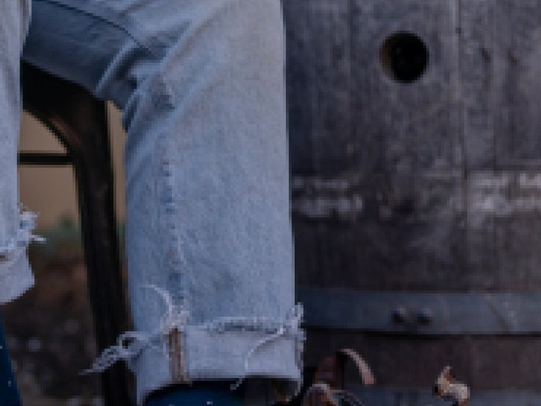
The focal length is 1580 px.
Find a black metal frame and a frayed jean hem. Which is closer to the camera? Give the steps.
Black metal frame: at (96, 244), depth ≈ 180.7 cm
Frayed jean hem: at (217, 357), depth ≈ 143.7 cm
Comparison: 143.7 < 180.7
Closer to the camera: frayed jean hem
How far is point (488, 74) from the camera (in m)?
1.679
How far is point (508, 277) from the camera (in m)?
1.700
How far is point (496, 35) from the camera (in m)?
1.673
